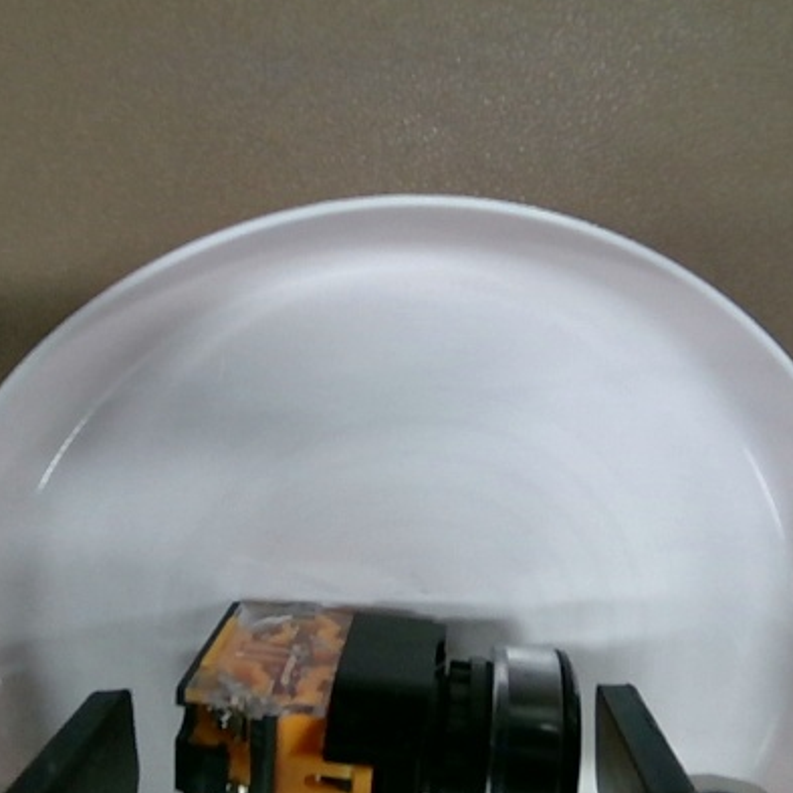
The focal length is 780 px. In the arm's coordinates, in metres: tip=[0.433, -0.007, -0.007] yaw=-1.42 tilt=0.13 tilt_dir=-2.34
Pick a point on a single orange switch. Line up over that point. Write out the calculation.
Single orange switch: at (370, 729)
Going straight down, the gripper lands at: (364, 701)
Offset right in the picture ≈ 0.000 m
Offset up in the picture ≈ 0.017 m (measured in the arm's xy plane; from this camera angle, the point appears below the landing spot)
Picture right, in the arm's axes = (cos(yaw), sin(yaw)) = (cos(-1.42), sin(-1.42)) = (0.150, -0.989)
Picture up, in the arm's axes = (-sin(yaw), cos(yaw)) = (0.989, 0.150)
Move = offset right * picture right + offset up * picture up = 0.000 * (0.150, -0.989) + 0.017 * (0.989, 0.150) = (0.017, 0.003) m
Goal = tip + move = (0.433, -0.007) + (0.017, 0.003) = (0.450, -0.004) m
Distance to move = sqrt(0.017^2 + 0.003^2) = 0.017 m
Lined up to begin with (within 0.02 m)? 0.017 < 0.02, so yes
